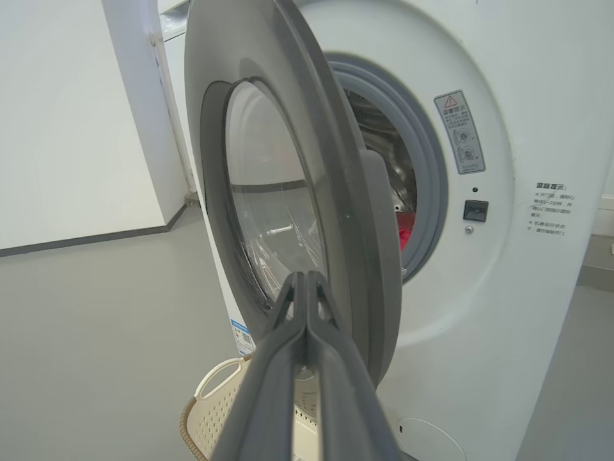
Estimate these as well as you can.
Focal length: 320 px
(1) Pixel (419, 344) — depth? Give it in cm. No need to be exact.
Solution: 41 centimeters
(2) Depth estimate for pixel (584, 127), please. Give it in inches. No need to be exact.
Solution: 9 inches
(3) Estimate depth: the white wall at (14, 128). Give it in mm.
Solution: 1279 millimeters
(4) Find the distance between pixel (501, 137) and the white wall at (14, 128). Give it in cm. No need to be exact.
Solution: 180 centimeters
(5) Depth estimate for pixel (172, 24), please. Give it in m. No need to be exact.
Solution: 0.45 meters
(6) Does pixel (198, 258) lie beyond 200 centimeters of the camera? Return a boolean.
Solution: False
